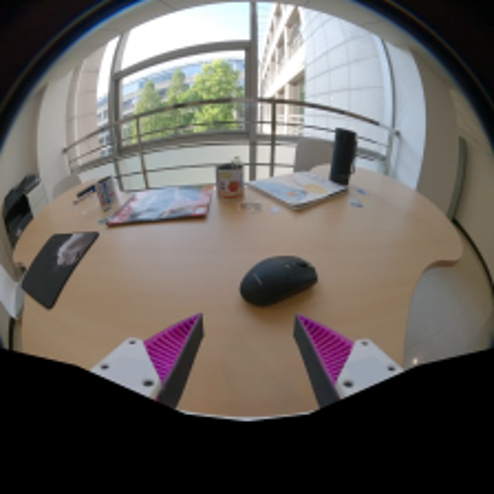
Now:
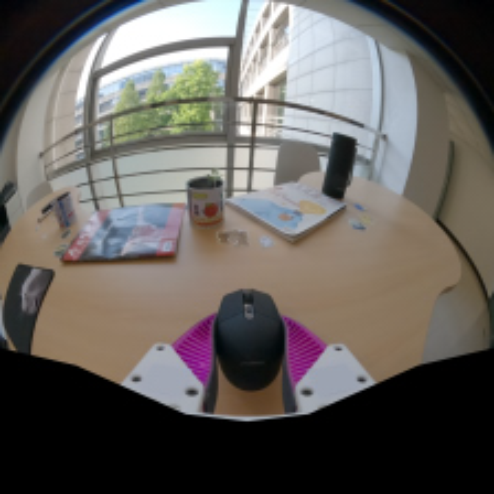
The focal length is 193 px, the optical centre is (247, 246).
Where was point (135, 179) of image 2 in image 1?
[163, 174]
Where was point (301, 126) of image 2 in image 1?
[319, 125]
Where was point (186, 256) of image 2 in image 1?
[214, 218]
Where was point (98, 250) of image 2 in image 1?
[142, 215]
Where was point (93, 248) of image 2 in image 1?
[138, 214]
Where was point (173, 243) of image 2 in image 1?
[204, 208]
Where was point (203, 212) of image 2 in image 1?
[228, 188]
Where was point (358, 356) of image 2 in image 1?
[342, 286]
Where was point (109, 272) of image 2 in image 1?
[152, 228]
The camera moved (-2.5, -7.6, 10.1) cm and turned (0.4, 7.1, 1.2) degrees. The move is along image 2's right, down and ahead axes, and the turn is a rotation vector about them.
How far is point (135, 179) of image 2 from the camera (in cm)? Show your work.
In image 1: (163, 174)
Lens distortion: too large to triangulate
Depth by eye ≈ 154.5 cm
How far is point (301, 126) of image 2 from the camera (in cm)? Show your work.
In image 1: (319, 125)
Lens distortion: too large to triangulate
Depth by eye ≈ 143.4 cm
